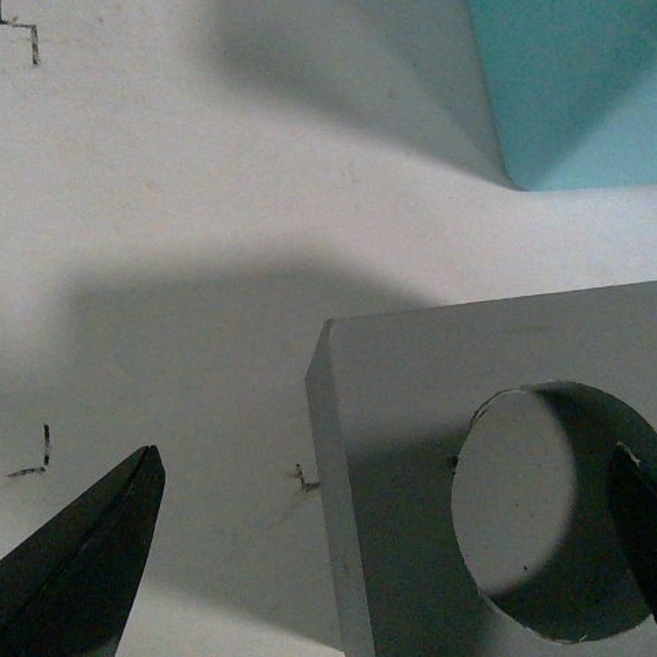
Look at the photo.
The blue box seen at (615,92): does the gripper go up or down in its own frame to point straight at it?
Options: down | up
up
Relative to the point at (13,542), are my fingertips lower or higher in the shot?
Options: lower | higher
higher
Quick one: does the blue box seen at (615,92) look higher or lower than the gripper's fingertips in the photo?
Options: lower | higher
higher
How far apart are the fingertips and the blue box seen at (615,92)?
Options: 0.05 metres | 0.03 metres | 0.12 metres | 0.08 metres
0.12 metres
